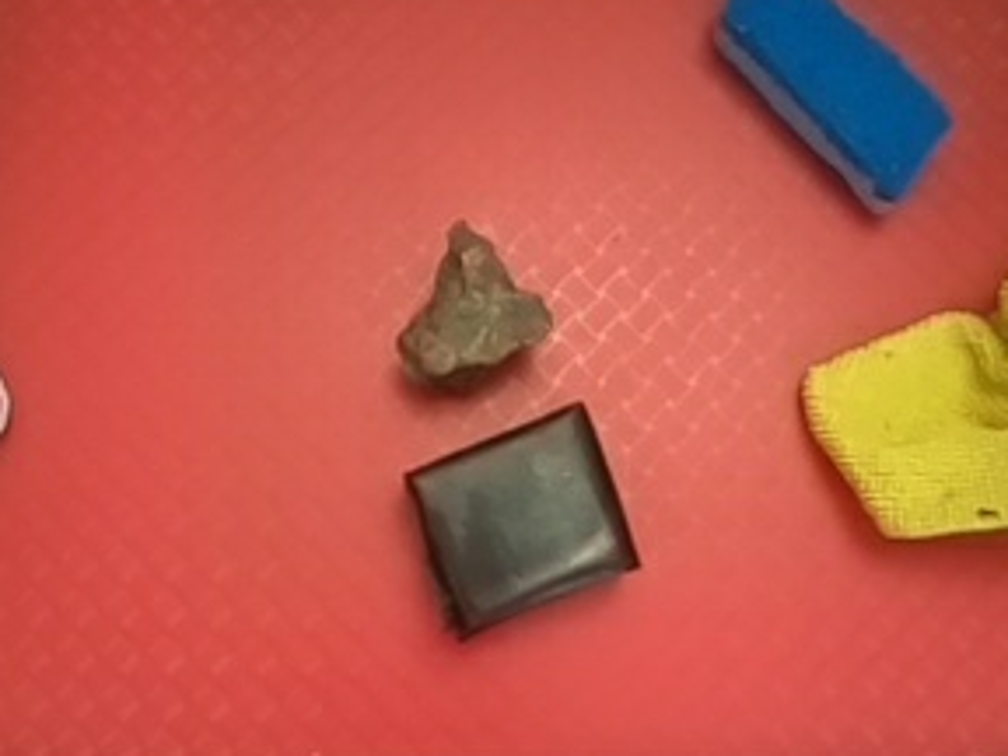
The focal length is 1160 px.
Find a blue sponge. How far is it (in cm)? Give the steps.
Position in the image: (834, 75)
Edges: (784, 121), (873, 32)
Size in pixels = √((873 - 784)² + (121 - 32)²) = 126 px
True size ≈ 3.2 cm
Depth = focal length · true size / size in pixels = 1160 · 3.2 / 126 = 29.5 cm
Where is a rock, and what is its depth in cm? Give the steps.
Position in the image: (474, 306)
Edges: (447, 391), (506, 268)
Size in pixels = √((506 - 447)² + (391 - 268)²) = 136 px
True size ≈ 3.4 cm
Depth = focal length · true size / size in pixels = 1160 · 3.4 / 136 = 29.0 cm
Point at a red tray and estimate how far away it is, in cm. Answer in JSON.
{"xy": [302, 645], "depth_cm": 28.5}
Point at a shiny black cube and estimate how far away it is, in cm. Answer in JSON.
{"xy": [523, 519], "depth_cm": 27.3}
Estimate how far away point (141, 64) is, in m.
0.299
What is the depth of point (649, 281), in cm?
29.6
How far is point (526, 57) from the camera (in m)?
0.301
